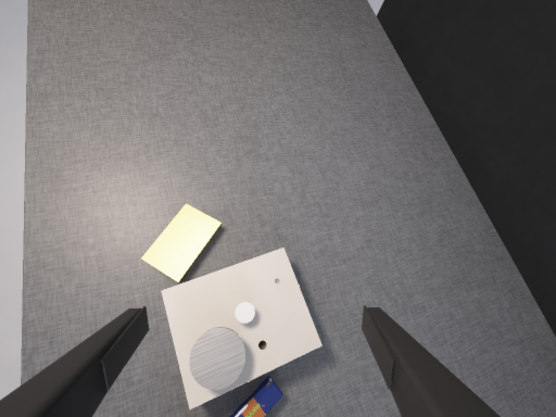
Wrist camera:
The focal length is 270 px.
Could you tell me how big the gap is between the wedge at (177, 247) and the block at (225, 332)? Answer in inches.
0.3
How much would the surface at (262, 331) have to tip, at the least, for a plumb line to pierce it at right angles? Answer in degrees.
0
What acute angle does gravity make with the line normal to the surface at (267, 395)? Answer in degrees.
0
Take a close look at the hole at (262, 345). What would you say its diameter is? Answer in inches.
0.3
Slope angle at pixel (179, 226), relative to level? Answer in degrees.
13
